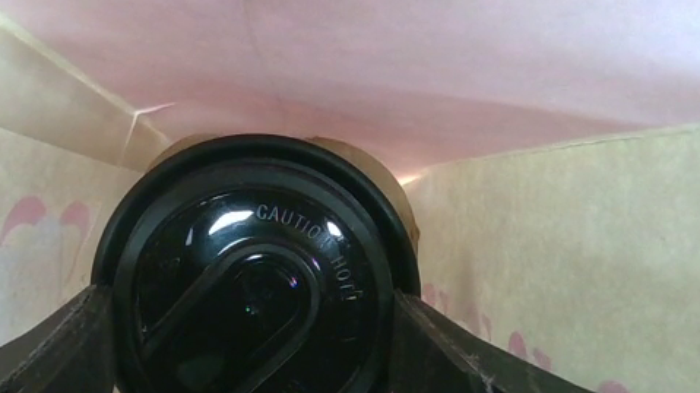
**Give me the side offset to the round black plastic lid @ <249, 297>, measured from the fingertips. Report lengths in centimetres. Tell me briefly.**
About 0.1cm left, I think.

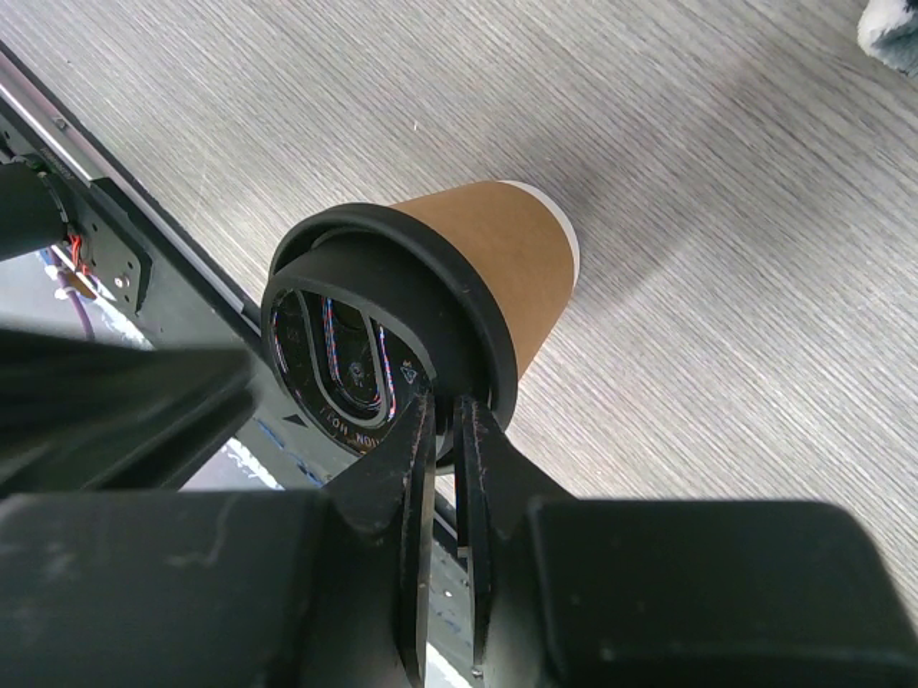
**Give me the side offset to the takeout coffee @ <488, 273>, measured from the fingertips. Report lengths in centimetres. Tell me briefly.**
About 1.0cm right, I think.

